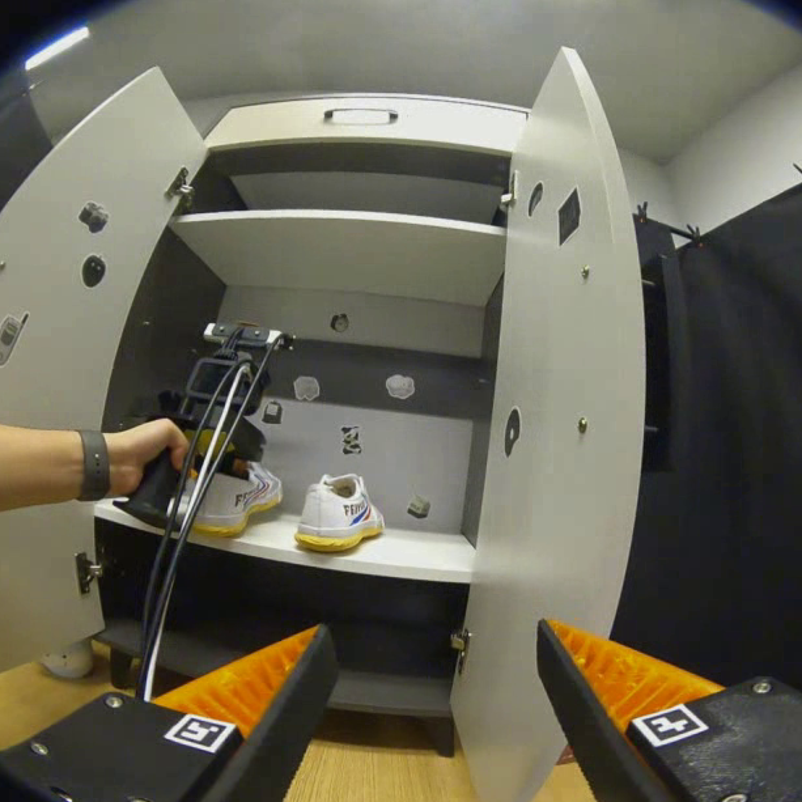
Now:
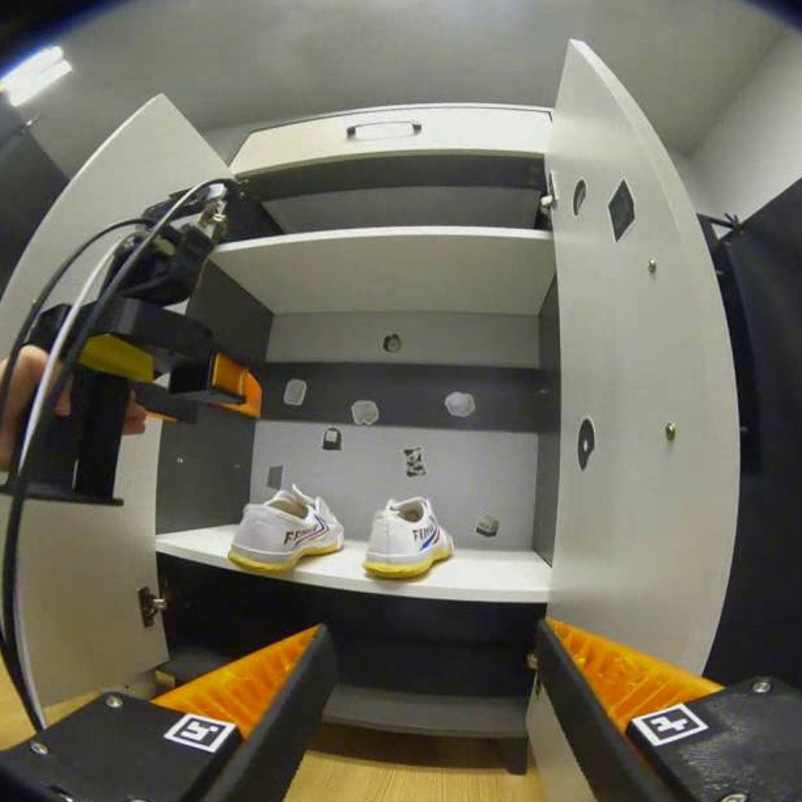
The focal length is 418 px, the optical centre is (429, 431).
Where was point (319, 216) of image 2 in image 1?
[285, 194]
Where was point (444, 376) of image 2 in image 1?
[388, 358]
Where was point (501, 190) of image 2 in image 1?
[466, 184]
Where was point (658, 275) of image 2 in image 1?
[590, 280]
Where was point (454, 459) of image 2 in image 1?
[391, 440]
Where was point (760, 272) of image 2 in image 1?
[714, 285]
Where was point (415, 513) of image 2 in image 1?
[347, 489]
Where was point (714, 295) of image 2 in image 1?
[638, 303]
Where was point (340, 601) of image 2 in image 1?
[274, 572]
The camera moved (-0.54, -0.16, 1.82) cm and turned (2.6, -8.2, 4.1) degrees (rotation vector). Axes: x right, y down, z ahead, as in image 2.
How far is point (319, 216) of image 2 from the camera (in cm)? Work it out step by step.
Match in image 1: (285, 194)
Lens distortion: too large to triangulate
Depth by eye ≈ 62.5 cm
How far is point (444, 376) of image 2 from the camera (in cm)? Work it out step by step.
Match in image 1: (388, 358)
Lens distortion: too large to triangulate
Depth by eye ≈ 67.9 cm
